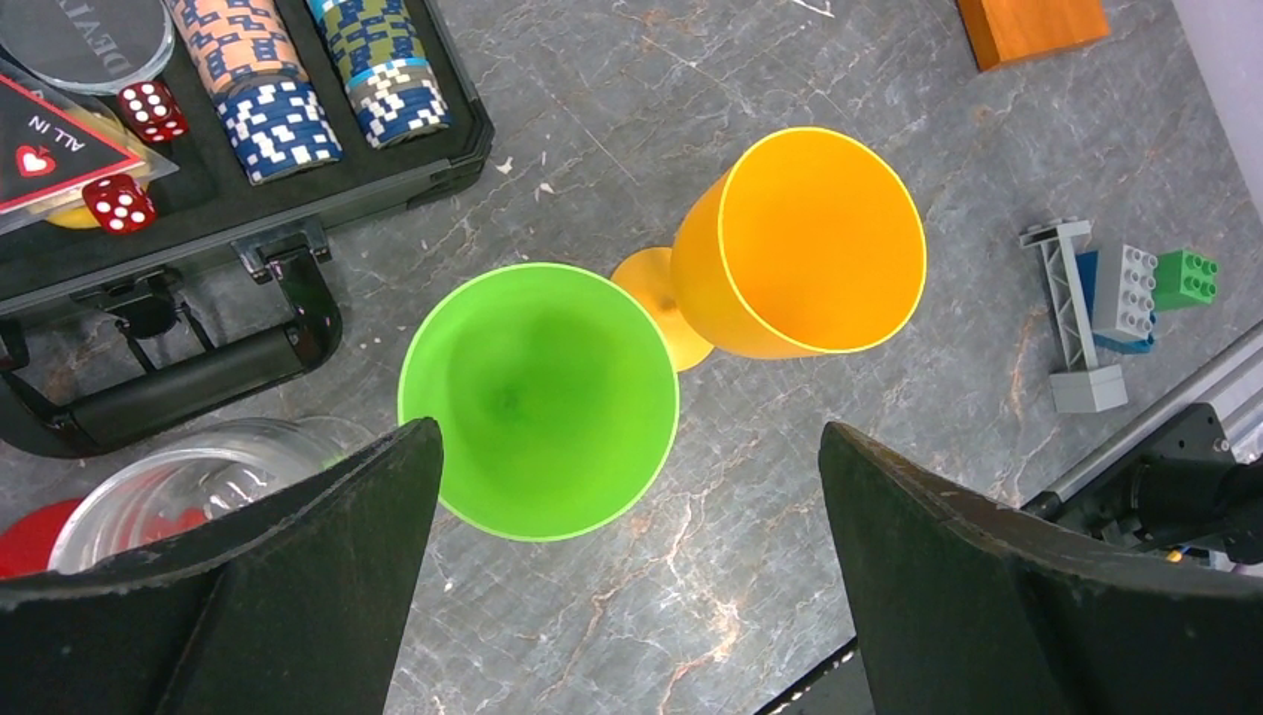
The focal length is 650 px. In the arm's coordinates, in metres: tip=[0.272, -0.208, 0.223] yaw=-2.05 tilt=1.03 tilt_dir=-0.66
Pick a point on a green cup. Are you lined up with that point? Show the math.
Green cup: at (532, 475)
Spot straight below the gripper: (521, 440)
Offset right in the picture ≈ -0.009 m
Offset up in the picture ≈ -0.014 m
Picture right, in the arm's axes = (cos(yaw), sin(yaw)) = (cos(-2.05), sin(-2.05)) = (-0.461, -0.887)
Picture up, in the arm's axes = (-sin(yaw), cos(yaw)) = (0.887, -0.461)
Move = offset right × picture right + offset up × picture up = -0.009 × (-0.461, -0.887) + (-0.014) × (0.887, -0.461) = (-0.008, 0.014) m
Target = tip + move = (0.272, -0.208) + (-0.008, 0.014) = (0.264, -0.194) m
Distance to move = √((-0.008)² + 0.014²) = 0.016 m
Lined up (within 0.02 m)? 0.016 < 0.02, so yes
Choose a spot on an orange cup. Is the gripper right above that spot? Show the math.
Orange cup: at (796, 261)
Spot straight below the gripper: (521, 440)
Offset right in the picture ≈ 0.111 m
Offset up in the picture ≈ 0.080 m
Picture right, in the arm's axes = (cos(yaw), sin(yaw)) = (cos(-2.05), sin(-2.05)) = (-0.461, -0.887)
Picture up, in the arm's axes = (-sin(yaw), cos(yaw)) = (0.887, -0.461)
Move = offset right × picture right + offset up × picture up = 0.111 × (-0.461, -0.887) + 0.080 × (0.887, -0.461) = (0.020, -0.135) m
Target = tip + move = (0.272, -0.208) + (0.020, -0.135) = (0.292, -0.343) m
Distance to move = √(0.020² + (-0.135)²) = 0.136 m
Lined up (within 0.02 m)? 0.136 ≥ 0.02, so no
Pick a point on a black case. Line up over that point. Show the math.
Black case: at (230, 219)
Spot straight below the gripper: (521, 440)
Offset right in the picture ≈ -0.130 m
Offset up in the picture ≈ 0.092 m
Picture right, in the arm's axes = (cos(yaw), sin(yaw)) = (cos(-2.05), sin(-2.05)) = (-0.461, -0.887)
Picture up, in the arm's axes = (-sin(yaw), cos(yaw)) = (0.887, -0.461)
Move = offset right × picture right + offset up × picture up = -0.130 × (-0.461, -0.887) + 0.092 × (0.887, -0.461) = (0.142, 0.073) m
Target = tip + move = (0.272, -0.208) + (0.142, 0.073) = (0.414, -0.135) m
Distance to move = √(0.142² + 0.073²) = 0.160 m
Already lined up (within 0.02 m)? 0.160 ≥ 0.02, so no
